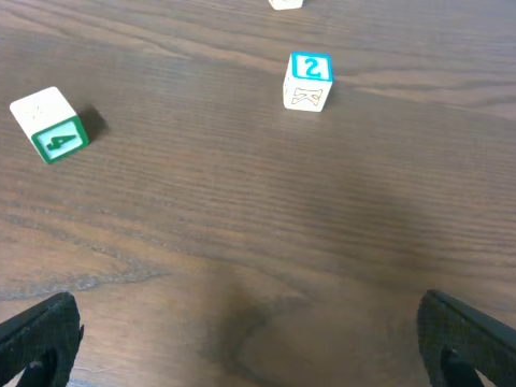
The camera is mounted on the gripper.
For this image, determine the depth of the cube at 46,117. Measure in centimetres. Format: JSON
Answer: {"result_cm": 20.7}
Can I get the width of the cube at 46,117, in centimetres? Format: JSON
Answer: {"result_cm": 3.0}
